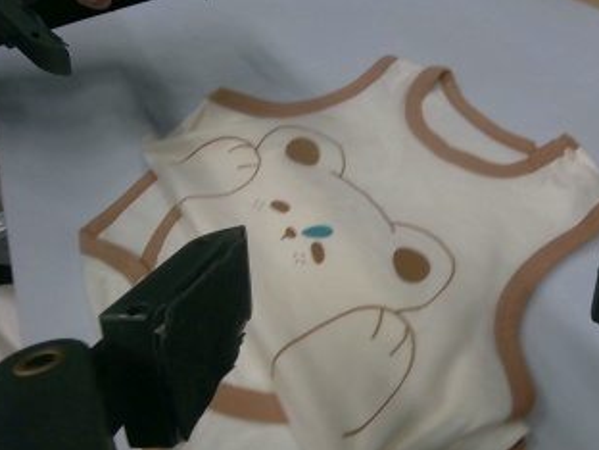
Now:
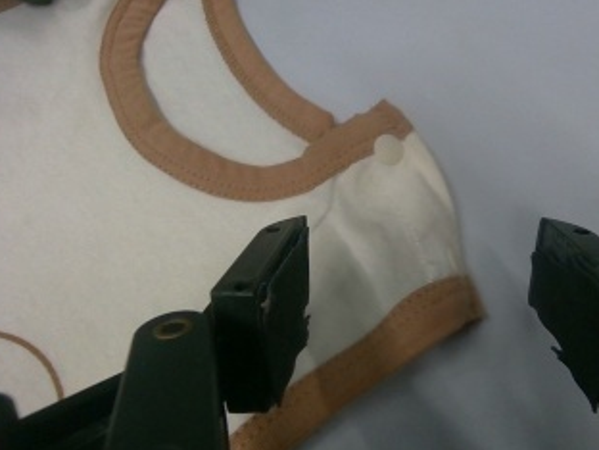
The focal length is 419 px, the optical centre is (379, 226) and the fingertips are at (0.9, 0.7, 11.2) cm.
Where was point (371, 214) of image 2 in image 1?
[568, 180]
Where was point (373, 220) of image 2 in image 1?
[570, 182]
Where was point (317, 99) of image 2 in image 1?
[523, 135]
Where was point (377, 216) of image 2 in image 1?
[571, 180]
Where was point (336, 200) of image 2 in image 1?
[549, 175]
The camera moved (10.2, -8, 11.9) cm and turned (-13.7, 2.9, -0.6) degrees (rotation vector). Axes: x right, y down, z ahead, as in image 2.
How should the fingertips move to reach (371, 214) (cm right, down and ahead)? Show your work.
Match in image 1: (568, 180)
Lens distortion: small
Without the rotation = (568, 180) rotated by (13.7, -2.9, 0.6) degrees = (554, 78)
Disparity in x = 554 − 371 = 183 px
Pixels from centre = 554 − 379 = 175 px
Depth = (focal length × move right − pixels from centre × move ahead) ÷ disparity = (419 × 10.2 − 175 × 11.9) ÷ 183 = (4273.8 − 2082.5) ÷ 183 = 2191.3 ÷ 183 = 12.0 cm
Right of the camera = (x − centre x) × depth ÷ focal length = (371 − 379) × 12.0 ÷ 419 = -0.2 cm
Down from the camera = (y − centre y) × depth ÷ focal length = (214 − 226) × 12.0 ÷ 419 = -0.3 cm
From the fingertips = (right, down, depth) − fingertips = (-0.2, -0.3, 12.0) − (0.9, 0.7, 11.2) = (-1.1, -1.0, 0.8) cm
Between the fingers? maybe
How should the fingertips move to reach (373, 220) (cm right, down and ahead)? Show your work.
Match in image 1: (570, 182)
Lens distortion: small
Without the rotation = (570, 182) rotated by (13.7, -2.9, 0.6) degrees = (555, 80)
Disparity in x = 555 − 373 = 182 px
Pixels from centre = 555 − 379 = 176 px
Depth = (focal length × move right − pixels from centre × move ahead) ÷ disparity = (419 × 10.2 − 176 × 11.9) ÷ 182 = (4273.8 − 2094.4) ÷ 182 = 2179.4 ÷ 182 = 12.0 cm
Right of the camera = (x − centre x) × depth ÷ focal length = (373 − 379) × 12.0 ÷ 419 = -0.2 cm
Down from the camera = (y − centre y) × depth ÷ focal length = (220 − 226) × 12.0 ÷ 419 = -0.2 cm
From the fingertips = (right, down, depth) − fingertips = (-0.2, -0.2, 12.0) − (0.9, 0.7, 11.2) = (-1.1, -0.9, 0.8) cm
Between the fingers? maybe
